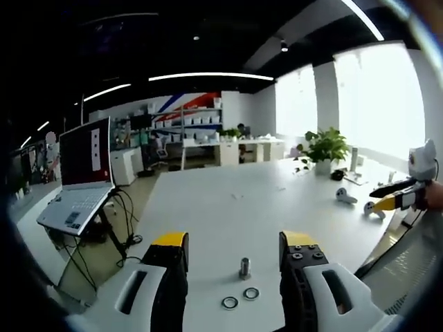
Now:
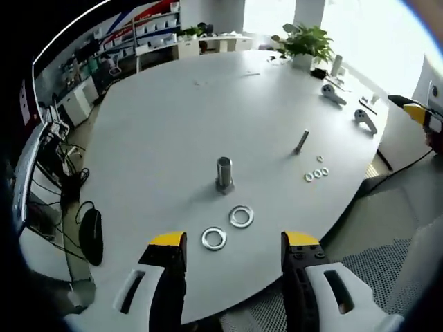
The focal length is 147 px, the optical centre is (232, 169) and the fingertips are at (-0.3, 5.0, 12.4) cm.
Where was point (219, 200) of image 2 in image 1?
[239, 282]
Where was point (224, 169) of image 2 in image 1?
[245, 265]
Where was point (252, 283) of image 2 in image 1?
out of view
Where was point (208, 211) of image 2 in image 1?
[231, 288]
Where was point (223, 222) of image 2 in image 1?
[239, 295]
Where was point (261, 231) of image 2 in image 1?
[265, 304]
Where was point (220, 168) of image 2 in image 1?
[243, 264]
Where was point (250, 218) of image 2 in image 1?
[258, 295]
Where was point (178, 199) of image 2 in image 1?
[210, 278]
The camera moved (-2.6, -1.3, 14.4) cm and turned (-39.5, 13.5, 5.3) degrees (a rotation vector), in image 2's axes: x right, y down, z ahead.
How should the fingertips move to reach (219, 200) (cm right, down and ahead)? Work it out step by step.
In image 1: (239, 282)
Lens distortion: too large to triangulate
Depth by eye ~ 22.6 cm
Right of the camera = (x - centre x) * depth / focal length = (219 - 232) * 22.6 / 147 = -2.0 cm
Down from the camera = (y - centre y) * depth / focal length = (200 - 169) * 22.6 / 147 = 4.8 cm
From the fingertips = (right, down, depth) - fingertips = (-2.0, 4.8, 22.6) - (-0.3, 5.0, 12.4) = (-1.7, -0.2, 10.2) cm
Between the fingers? no
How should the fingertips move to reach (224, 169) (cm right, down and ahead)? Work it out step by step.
In image 1: (245, 265)
Lens distortion: too large to triangulate
Depth by eye ~ 19.0 cm
Right of the camera = (x - centre x) * depth / focal length = (224 - 232) * 19.0 / 147 = -1.0 cm
Down from the camera = (y - centre y) * depth / focal length = (169 - 169) * 19.0 / 147 = 0.0 cm
From the fingertips = (right, down, depth) - fingertips = (-1.0, 0.0, 19.0) - (-0.3, 5.0, 12.4) = (-0.7, -5.0, 6.6) cm
Between the fingers? no
